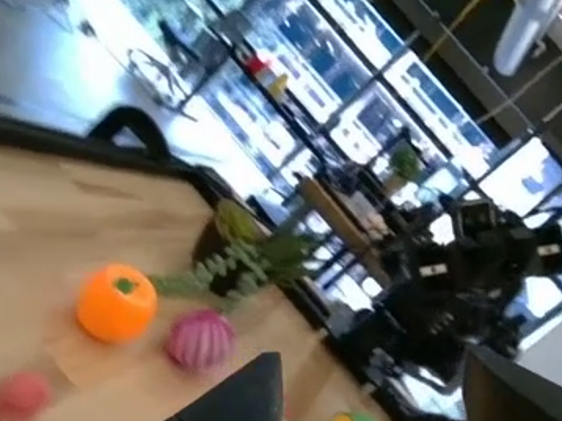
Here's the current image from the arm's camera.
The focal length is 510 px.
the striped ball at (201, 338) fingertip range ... 31.8 centimeters
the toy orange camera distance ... 34.4 centimeters
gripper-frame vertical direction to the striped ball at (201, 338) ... Down
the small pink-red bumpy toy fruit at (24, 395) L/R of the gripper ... Left
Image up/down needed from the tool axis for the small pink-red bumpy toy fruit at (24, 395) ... Down
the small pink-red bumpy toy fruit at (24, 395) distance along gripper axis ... 12.7 centimeters
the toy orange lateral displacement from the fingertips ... 15.0 centimeters left
